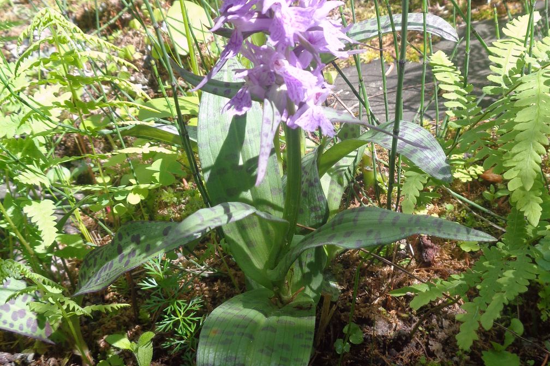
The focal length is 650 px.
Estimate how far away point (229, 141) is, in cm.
28.5
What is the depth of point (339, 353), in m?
0.292
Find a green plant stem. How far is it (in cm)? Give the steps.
Pixel: (292, 184)
Opposite edges: (273, 264), (295, 129)
Size in the image = √((295 − 273)² + (264 − 129)²) = 137 px
Actual size ≈ 5.4 cm
Distance = focal length × actual size / size in the image = 650 × 5.4 / 137 = 25.6 cm
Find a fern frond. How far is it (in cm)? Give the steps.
Pixel: (530, 140)
Opposite edges: (528, 220), (538, 71)
Size in the image = √((538 − 528)² + (220 − 71)²) = 149 px
Actual size ≈ 5.9 cm
Distance = focal length × actual size / size in the image = 650 × 5.9 / 149 = 25.7 cm
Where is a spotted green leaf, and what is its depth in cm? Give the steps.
Pixel: (377, 232)
Opposite edges: (284, 256), (491, 235)
Size in the image = √((491 − 284)² + (256 − 235)²) = 208 px
Actual size ≈ 7.5 cm
Distance = focal length × actual size / size in the image = 650 × 7.5 / 208 = 23.4 cm
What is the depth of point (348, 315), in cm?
30.8
